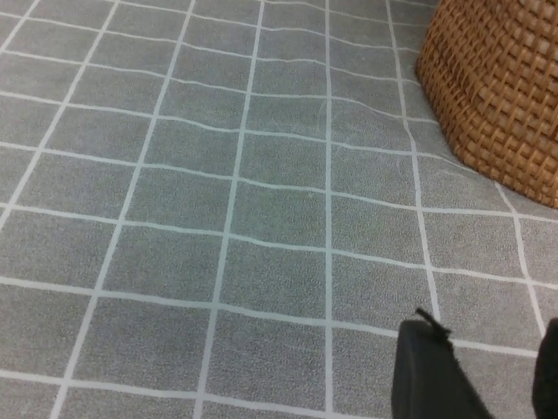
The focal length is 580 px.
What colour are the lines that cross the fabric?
The lines are white.

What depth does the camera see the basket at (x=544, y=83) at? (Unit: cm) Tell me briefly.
Depth: 28.0 centimetres.

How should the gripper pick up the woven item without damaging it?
Grip it gently by an edge.

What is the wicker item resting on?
The wicker item is resting on a cloth with a grid pattern.

